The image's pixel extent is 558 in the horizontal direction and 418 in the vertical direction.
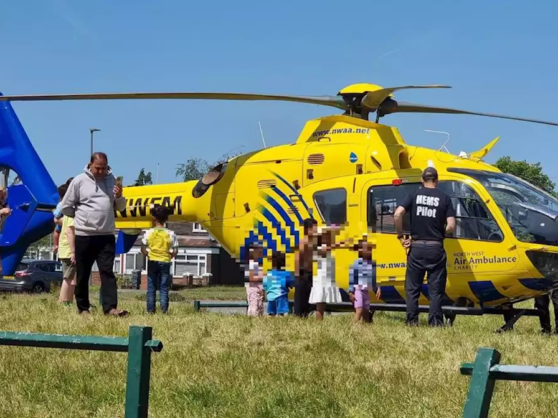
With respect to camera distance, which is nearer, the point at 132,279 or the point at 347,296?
the point at 347,296

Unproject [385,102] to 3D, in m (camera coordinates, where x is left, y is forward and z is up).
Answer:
(-1.58, 13.08, 1.58)

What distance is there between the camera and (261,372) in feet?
21.9

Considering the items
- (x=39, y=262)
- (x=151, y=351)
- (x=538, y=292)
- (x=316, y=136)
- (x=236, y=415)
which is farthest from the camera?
(x=39, y=262)

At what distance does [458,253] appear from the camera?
10.9m

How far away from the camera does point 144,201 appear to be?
14.6 metres

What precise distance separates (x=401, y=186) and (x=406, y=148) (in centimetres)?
102

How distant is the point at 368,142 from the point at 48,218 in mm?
9062

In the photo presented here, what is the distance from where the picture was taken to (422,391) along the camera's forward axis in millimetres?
6111

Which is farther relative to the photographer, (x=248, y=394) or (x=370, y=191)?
(x=370, y=191)

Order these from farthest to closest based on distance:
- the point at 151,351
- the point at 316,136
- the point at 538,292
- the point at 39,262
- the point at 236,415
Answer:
1. the point at 39,262
2. the point at 316,136
3. the point at 538,292
4. the point at 236,415
5. the point at 151,351

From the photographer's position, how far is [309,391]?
612 centimetres

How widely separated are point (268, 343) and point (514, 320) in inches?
171

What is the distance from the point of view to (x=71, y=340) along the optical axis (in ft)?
13.3

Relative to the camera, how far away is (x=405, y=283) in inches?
391

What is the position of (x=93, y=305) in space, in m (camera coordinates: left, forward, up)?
(2.29, 11.09, -1.20)

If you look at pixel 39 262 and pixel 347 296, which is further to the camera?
pixel 39 262

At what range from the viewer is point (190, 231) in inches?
2026

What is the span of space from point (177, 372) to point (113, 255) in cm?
292

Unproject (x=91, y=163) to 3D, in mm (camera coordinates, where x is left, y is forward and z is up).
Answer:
(1931, 9253, 467)

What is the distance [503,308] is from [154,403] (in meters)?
6.44

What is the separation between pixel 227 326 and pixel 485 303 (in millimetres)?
4090

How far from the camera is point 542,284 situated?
35.1 ft
